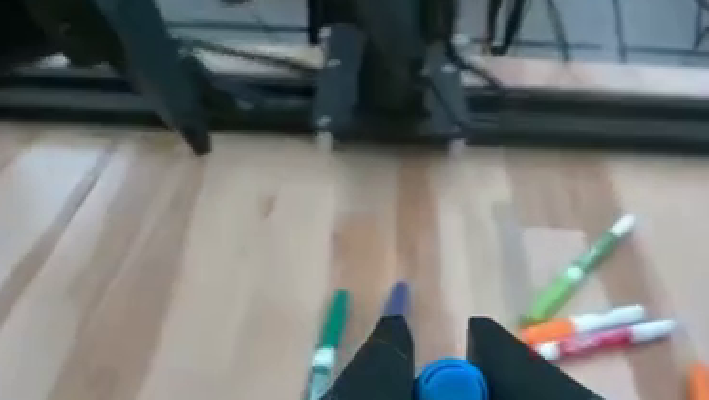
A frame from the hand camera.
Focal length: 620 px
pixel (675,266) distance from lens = 40.1cm
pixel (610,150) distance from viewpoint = 51.4cm
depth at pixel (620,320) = 34.9cm
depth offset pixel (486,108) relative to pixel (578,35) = -224.1cm
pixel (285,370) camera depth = 32.9cm
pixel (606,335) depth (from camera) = 34.0cm
